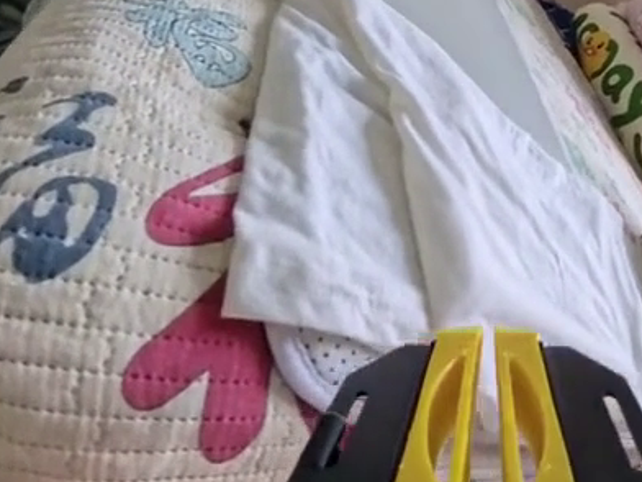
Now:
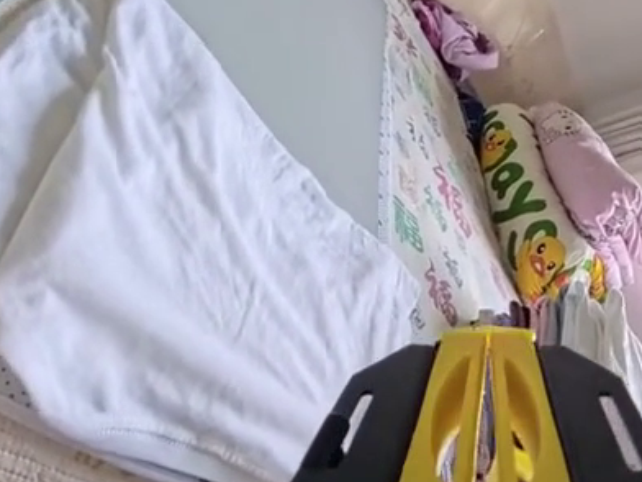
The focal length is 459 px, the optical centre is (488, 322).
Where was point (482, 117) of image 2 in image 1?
[572, 22]
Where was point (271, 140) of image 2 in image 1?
[499, 113]
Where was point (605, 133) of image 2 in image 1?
out of view
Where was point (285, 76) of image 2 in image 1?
[461, 43]
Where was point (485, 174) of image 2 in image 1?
[593, 81]
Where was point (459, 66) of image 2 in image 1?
out of view
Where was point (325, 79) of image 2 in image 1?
[479, 34]
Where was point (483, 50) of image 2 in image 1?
out of view
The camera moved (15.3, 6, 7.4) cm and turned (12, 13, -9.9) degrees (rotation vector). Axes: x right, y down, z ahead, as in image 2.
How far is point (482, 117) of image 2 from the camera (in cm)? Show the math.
Match in image 1: (572, 22)
Lens distortion: too large to triangulate
Estimated depth ~ 199.5 cm
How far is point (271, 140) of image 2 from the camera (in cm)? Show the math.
Match in image 1: (499, 113)
Lens distortion: too large to triangulate
Estimated depth ~ 41.4 cm
